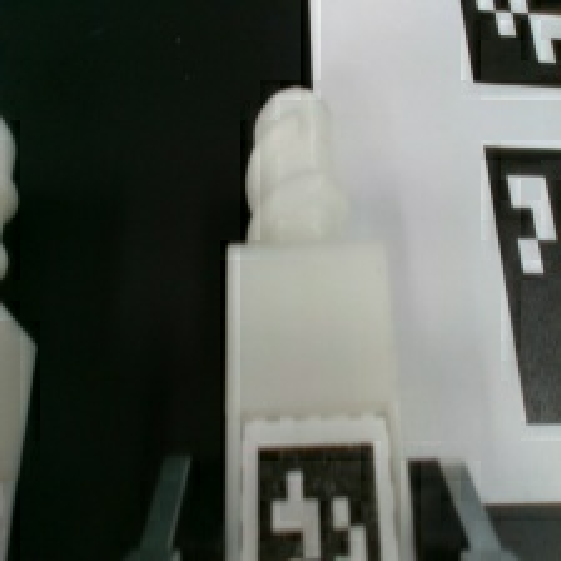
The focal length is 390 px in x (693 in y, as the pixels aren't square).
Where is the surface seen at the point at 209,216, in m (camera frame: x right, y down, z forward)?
(-0.021, -0.009, 0.110)

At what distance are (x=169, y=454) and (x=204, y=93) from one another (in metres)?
0.061

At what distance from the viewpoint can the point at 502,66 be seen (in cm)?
13.0

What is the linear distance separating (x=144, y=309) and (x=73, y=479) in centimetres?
2.7

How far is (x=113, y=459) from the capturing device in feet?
0.306

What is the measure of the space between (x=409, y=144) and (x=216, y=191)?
5.8 cm

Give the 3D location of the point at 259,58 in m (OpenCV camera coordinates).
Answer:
(-0.008, -0.039, 0.125)

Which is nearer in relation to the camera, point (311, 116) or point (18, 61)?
point (311, 116)

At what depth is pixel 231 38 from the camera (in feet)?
0.413

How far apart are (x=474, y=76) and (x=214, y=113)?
83mm

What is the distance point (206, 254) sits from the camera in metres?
0.108

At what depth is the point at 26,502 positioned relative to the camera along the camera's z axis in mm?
90

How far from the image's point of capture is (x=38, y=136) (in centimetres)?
11.3

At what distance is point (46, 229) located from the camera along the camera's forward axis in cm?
10.7

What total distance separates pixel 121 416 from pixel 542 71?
0.462 ft

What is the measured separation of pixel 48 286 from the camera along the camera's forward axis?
0.103 meters

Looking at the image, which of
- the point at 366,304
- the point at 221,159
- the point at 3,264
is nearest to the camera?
the point at 366,304

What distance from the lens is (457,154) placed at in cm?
12.0

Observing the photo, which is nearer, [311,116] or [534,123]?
[311,116]

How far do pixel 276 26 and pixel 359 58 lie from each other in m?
0.027

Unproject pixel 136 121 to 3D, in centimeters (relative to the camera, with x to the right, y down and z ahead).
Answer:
(-4.3, -2.6, 11.6)

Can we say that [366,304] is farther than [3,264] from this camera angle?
No

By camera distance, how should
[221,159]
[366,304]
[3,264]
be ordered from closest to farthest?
[366,304] < [3,264] < [221,159]
